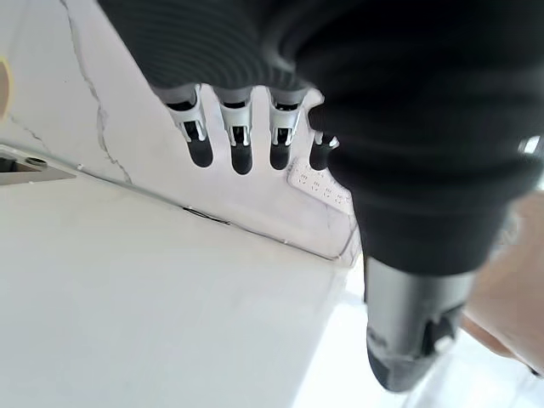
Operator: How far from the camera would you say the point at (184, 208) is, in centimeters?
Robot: 58.7cm
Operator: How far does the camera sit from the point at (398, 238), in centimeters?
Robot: 6.6cm
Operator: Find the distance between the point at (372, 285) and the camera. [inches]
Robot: 3.1in
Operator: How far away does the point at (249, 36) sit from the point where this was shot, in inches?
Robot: 2.5in
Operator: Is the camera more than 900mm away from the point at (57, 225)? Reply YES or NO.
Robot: NO
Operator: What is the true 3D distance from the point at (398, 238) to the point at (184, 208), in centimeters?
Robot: 57.0cm
